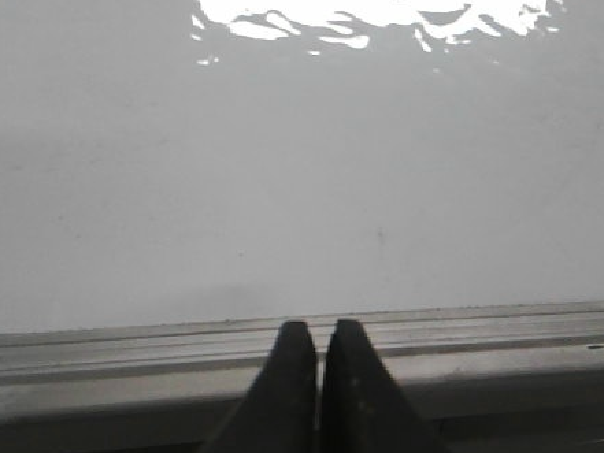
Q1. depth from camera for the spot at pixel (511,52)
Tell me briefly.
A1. The depth is 18.9 centimetres.

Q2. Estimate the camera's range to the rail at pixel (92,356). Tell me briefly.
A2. 15.6 centimetres or so.

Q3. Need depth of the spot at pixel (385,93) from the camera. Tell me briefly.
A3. It's roughly 18.1 centimetres from the lens.

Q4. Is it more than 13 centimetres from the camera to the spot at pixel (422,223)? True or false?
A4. true

